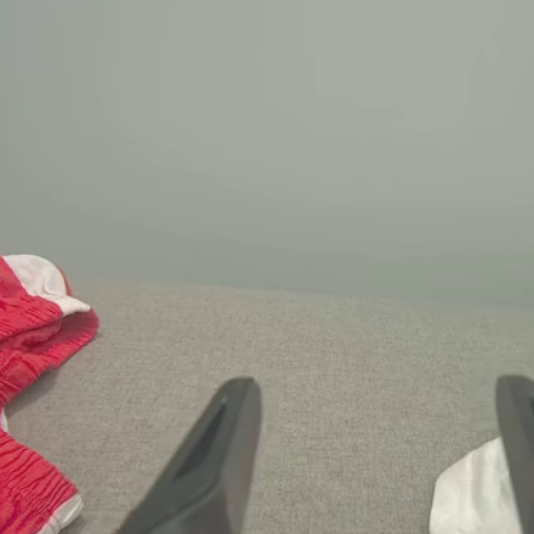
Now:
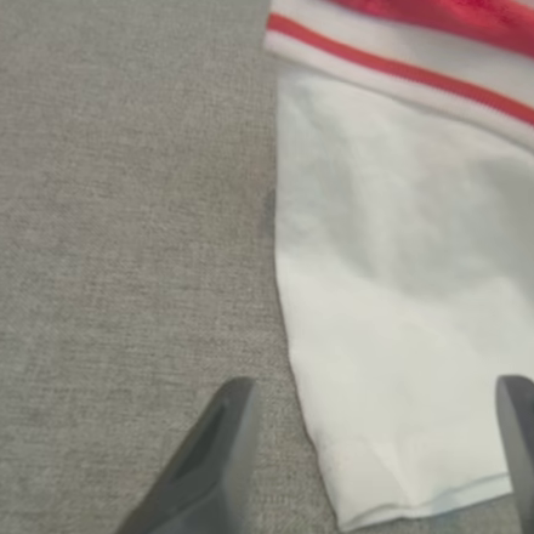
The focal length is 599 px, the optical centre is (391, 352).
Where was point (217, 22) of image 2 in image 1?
[286, 369]
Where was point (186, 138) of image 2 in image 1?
[271, 464]
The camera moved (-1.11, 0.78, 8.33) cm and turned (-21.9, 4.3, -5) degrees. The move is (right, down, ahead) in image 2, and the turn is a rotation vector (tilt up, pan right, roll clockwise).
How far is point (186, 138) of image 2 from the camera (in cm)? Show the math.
Same point in image 1: (271, 464)
Lens distortion: small
With the camera's turn undone = (271, 464) rotated by (21.9, -4.3, 5) degrees = (223, 219)
Shift in y = 219 - 138 = 81 px
Pixels from centre = 219 - 352 = -133 px
Depth = (focal length * move down - pixels from centre * move ahead) / shift = (599 * 0.78 - (-133) * 8.33) / 81 = (467.22 - (-1107.89)) / 81 = 1575.11 / 81 = 19.4 cm
